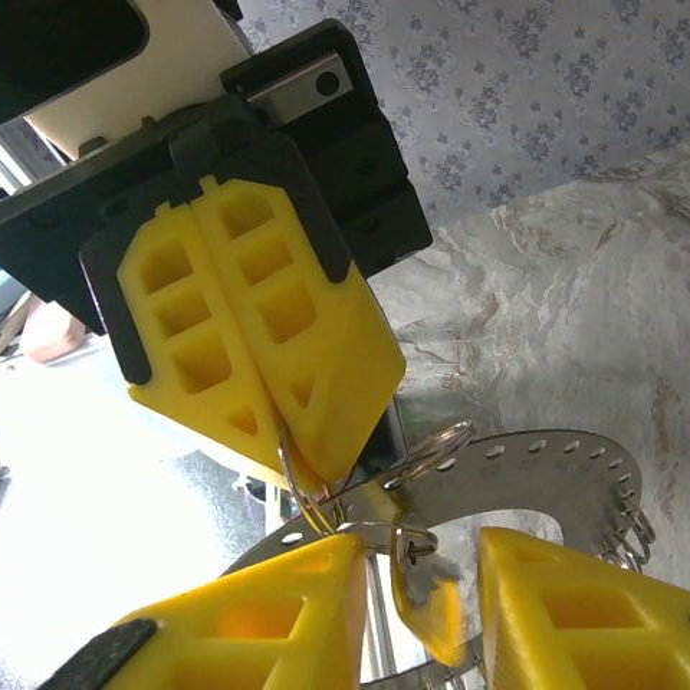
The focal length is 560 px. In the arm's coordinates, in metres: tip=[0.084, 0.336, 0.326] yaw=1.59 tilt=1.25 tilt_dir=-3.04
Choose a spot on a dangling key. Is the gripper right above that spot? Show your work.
Dangling key: at (424, 592)
Where the gripper would land: (450, 607)
Error right in the image: about -0.005 m
Error up in the image: about 0.003 m
Image right, in the arm's axes = (cos(yaw), sin(yaw)) = (cos(1.59), sin(1.59)) = (-0.019, 1.000)
Image up, in the arm's axes = (-sin(yaw), cos(yaw)) = (-1.000, -0.019)
Move = error right * image right + error up * image up = -0.005 * (-0.019, 1.000) + 0.003 * (-1.000, -0.019) = (-0.003, -0.005) m
Goal = tip + move = (0.084, 0.336) + (-0.003, -0.005) = (0.081, 0.331) m
Distance to move = sqrt((-0.003)^2 + (-0.005)^2) = 0.006 m
Lined up (within 0.02 m)? 0.006 < 0.02, so yes
